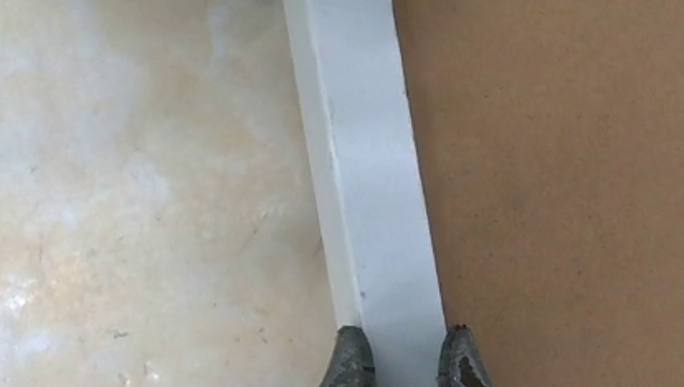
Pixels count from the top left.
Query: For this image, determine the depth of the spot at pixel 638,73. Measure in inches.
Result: Depth: 8.3 in.
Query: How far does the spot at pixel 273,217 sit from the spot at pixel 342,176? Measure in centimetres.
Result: Somewhere around 6.0 cm.
